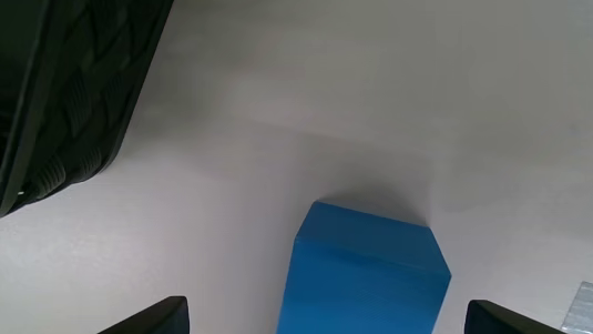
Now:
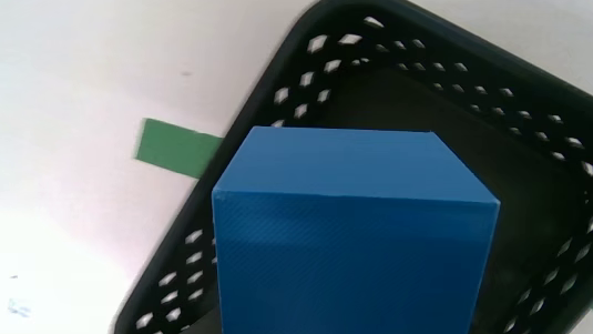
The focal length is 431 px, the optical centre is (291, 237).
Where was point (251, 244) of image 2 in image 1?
moved
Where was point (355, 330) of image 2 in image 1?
moved
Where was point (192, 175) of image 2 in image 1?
out of view
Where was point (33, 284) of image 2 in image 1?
out of view
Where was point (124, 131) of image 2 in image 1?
out of view
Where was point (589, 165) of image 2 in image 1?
out of view
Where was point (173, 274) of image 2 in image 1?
out of view
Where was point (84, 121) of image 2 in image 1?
out of view
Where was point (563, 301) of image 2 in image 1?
out of view
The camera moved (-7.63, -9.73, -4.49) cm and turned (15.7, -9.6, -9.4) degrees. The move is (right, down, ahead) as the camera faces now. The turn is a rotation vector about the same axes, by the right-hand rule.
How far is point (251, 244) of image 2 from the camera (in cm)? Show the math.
In image 1: it moved, so can't triangulate
Depth ≈ 6.5 cm
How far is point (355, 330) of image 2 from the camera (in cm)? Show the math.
In image 1: it moved, so can't triangulate
Depth ≈ 7.0 cm
